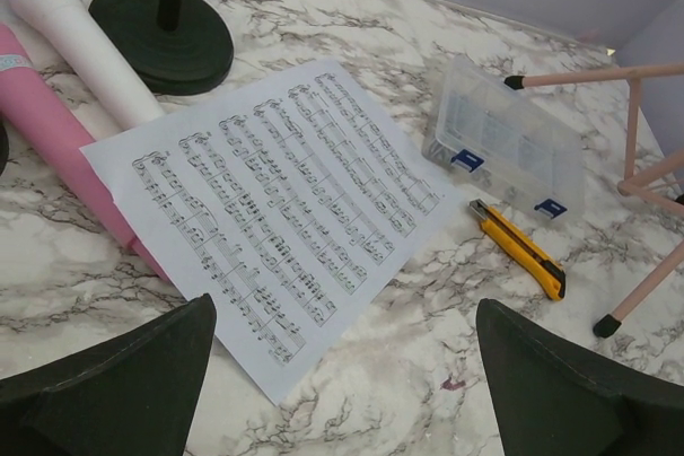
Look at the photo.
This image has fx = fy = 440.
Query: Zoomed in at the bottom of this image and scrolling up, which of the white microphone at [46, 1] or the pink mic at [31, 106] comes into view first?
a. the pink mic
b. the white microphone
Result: a
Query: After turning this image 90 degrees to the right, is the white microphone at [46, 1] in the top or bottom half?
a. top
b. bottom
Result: a
